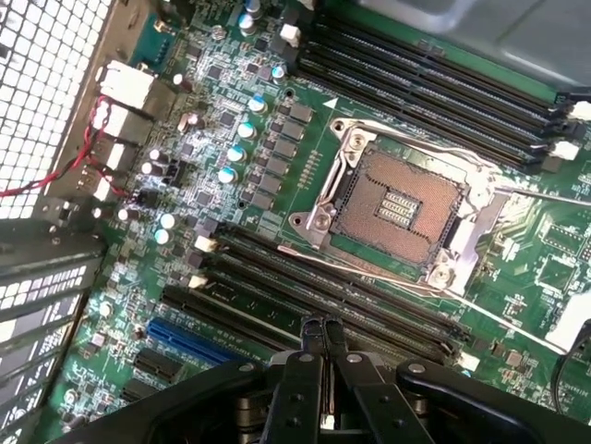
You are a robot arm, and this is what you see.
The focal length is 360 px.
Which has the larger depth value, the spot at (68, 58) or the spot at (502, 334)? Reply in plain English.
The spot at (502, 334), it's more distant.

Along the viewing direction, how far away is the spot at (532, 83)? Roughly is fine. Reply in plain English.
Approximately 19cm.

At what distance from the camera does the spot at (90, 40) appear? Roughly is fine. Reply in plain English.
About 16cm from the camera.

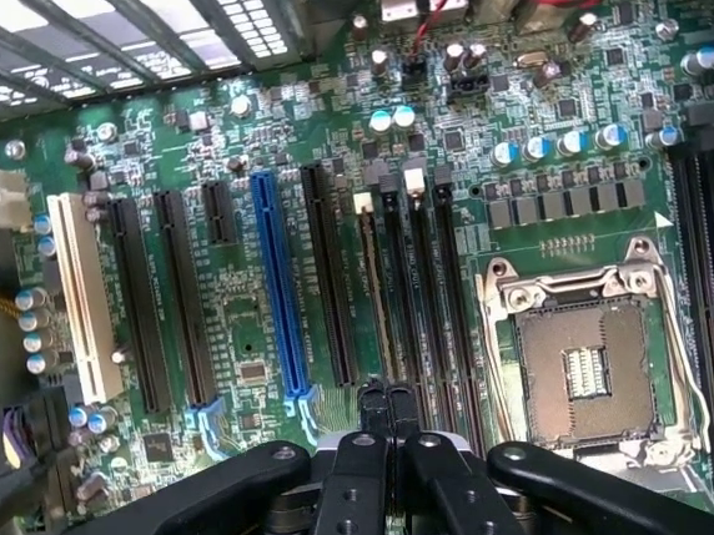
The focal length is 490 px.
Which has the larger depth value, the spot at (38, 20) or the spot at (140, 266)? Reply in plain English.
The spot at (140, 266), it's more distant.

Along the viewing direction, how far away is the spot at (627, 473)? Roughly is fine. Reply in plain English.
Approximately 20cm.

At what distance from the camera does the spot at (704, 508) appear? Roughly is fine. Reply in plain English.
About 20cm from the camera.

